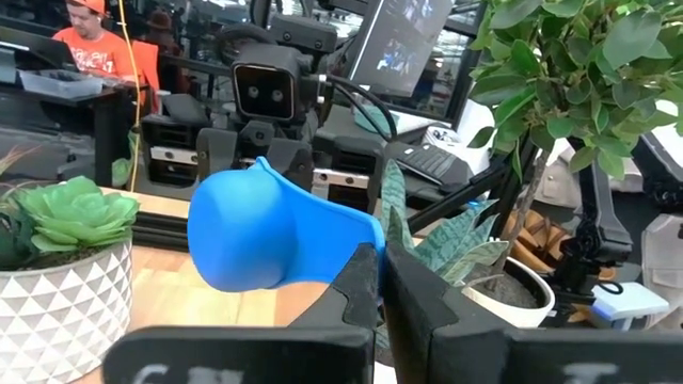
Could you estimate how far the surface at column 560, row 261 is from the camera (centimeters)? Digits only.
72.9
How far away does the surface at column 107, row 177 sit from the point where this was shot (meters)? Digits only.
1.732
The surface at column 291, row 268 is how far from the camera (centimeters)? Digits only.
13.6
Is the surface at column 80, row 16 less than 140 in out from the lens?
yes
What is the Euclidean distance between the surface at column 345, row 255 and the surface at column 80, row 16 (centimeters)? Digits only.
245.9
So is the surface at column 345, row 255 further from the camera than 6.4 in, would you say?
no
